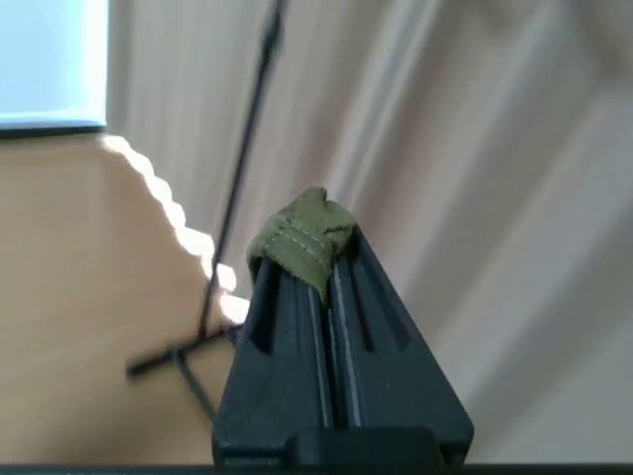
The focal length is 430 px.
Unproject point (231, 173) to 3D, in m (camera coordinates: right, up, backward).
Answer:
(-0.208, 0.155, -1.029)

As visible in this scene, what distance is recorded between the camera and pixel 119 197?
57.40 inches

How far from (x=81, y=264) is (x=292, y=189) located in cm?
71.1

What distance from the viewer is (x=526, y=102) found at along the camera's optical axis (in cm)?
58.7

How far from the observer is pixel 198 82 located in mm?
1019

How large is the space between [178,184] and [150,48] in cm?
38.2

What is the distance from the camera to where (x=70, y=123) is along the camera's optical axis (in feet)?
5.389

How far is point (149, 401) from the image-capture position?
36.51 inches

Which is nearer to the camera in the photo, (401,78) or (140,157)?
(401,78)

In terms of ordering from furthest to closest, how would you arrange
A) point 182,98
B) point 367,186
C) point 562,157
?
1. point 182,98
2. point 367,186
3. point 562,157

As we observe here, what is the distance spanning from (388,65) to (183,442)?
0.834 metres

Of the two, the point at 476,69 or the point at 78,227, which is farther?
the point at 78,227

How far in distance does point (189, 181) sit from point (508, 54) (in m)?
0.871

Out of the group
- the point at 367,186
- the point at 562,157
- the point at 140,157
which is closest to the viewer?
the point at 562,157

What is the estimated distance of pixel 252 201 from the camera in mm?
1061

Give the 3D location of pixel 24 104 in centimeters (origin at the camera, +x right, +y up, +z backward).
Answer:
(-108.7, 49.5, -150.2)

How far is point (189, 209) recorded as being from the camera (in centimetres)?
125.1

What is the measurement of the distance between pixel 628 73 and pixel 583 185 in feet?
0.459

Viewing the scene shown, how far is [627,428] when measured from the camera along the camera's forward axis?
627mm

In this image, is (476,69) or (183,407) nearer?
(476,69)

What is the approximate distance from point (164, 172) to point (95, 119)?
619mm

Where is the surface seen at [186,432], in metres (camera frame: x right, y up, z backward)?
(-0.280, -0.419, -0.899)

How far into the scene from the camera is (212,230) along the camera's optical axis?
1182mm
